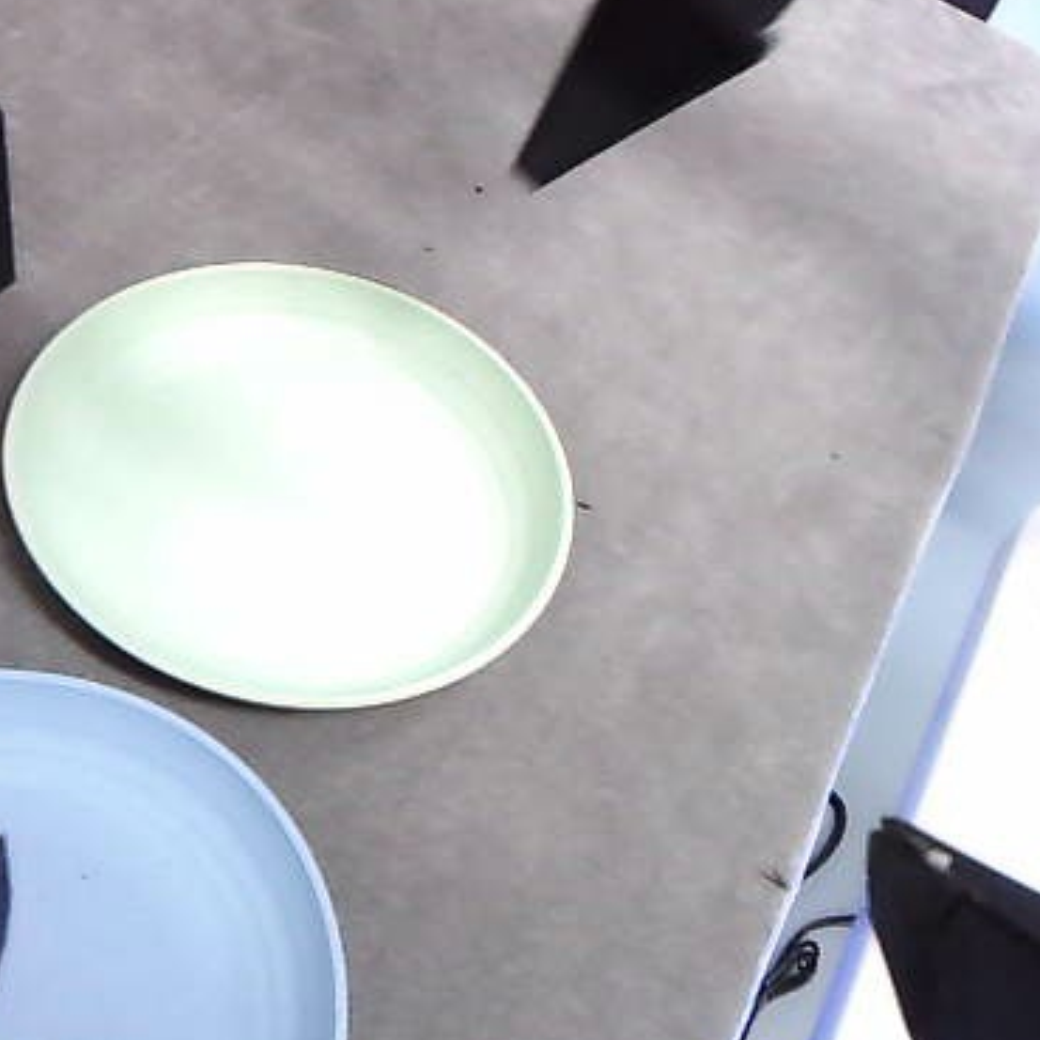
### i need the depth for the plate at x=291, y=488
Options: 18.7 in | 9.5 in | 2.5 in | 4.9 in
18.7 in

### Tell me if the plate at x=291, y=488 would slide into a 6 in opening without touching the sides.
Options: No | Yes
No

